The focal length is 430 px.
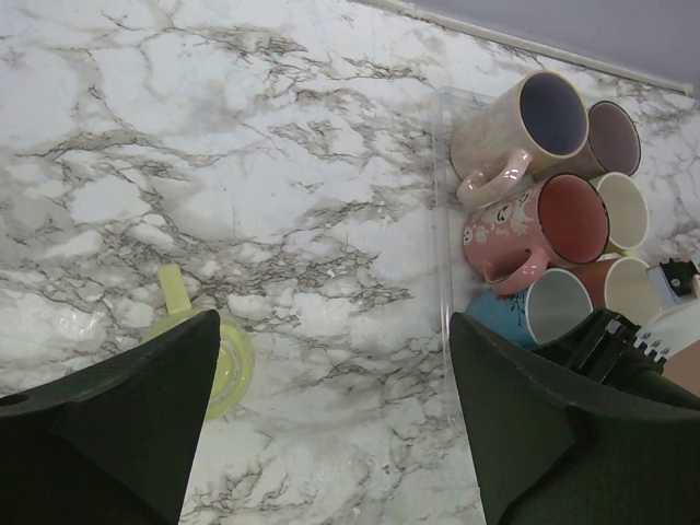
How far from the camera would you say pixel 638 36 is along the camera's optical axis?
0.578 metres

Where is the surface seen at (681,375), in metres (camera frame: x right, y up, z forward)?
(0.389, -0.128, 0.502)

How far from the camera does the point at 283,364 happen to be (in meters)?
0.390

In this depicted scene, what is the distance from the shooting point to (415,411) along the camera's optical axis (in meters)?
0.432

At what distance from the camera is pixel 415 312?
0.447 m

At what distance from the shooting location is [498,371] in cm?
10.1

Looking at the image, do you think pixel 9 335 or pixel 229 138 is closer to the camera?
pixel 9 335

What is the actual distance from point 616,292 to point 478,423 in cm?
42.0

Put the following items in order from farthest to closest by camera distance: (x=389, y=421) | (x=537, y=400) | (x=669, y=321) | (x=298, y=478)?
(x=389, y=421) > (x=298, y=478) > (x=669, y=321) > (x=537, y=400)

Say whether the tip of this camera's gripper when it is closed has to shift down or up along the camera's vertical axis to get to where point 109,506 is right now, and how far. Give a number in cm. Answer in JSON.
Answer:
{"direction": "down", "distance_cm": 2.8}

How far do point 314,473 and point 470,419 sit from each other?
306 mm

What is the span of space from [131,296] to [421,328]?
274 mm

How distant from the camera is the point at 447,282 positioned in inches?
18.37

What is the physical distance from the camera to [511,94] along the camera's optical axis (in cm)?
39.4

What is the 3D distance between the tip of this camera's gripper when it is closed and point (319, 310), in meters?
0.262

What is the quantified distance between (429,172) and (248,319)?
0.831ft

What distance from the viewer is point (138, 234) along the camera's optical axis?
0.359 meters

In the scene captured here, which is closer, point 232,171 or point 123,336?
point 123,336

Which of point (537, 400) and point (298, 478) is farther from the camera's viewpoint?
point (298, 478)

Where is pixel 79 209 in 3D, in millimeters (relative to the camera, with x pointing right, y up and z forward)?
(-223, 47, 345)

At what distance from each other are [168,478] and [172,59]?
39.2cm

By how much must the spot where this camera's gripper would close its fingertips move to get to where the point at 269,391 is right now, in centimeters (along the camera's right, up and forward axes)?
(-6.8, -9.1, 23.3)

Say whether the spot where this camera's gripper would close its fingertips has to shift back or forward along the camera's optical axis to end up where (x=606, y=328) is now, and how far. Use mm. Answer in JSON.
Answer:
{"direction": "forward", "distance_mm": 153}

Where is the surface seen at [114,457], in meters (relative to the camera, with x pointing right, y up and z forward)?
(-0.048, -0.038, 0.084)

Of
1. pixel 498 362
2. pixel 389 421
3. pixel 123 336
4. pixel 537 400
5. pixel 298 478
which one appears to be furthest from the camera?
pixel 389 421

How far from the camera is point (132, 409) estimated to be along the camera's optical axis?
0.091 meters

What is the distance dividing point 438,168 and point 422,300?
15.0cm
